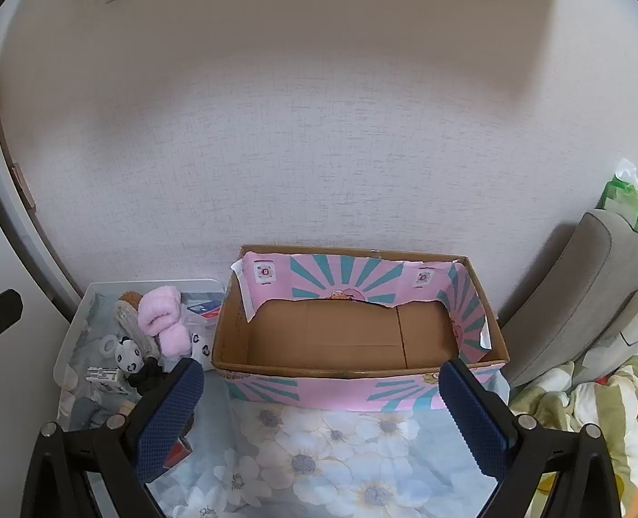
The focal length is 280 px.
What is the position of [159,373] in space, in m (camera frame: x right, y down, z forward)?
(-0.210, 0.147, 0.301)

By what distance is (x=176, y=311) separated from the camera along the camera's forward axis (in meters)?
0.34

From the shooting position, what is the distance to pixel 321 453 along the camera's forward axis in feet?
0.87

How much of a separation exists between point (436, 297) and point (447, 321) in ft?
0.15

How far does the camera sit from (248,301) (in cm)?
38.4

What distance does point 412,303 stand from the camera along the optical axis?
43.0cm

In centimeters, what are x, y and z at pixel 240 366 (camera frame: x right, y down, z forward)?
(-7.6, 10.4, 25.0)

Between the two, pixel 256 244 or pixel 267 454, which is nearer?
pixel 267 454

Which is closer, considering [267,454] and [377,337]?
[267,454]

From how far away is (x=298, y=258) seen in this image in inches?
14.67

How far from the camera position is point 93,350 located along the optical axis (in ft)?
1.08

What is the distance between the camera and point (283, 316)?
40.5 centimetres

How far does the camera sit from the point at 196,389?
9.3 centimetres

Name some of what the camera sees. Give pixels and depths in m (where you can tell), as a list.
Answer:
- box [361, 335]: 0.388 m
- green tissue pack [634, 199]
- grey cushion [593, 281]
- striped blanket [630, 426]

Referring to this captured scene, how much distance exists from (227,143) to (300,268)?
19.0 centimetres

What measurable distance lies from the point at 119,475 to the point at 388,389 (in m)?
0.28

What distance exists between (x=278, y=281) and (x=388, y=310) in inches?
6.89
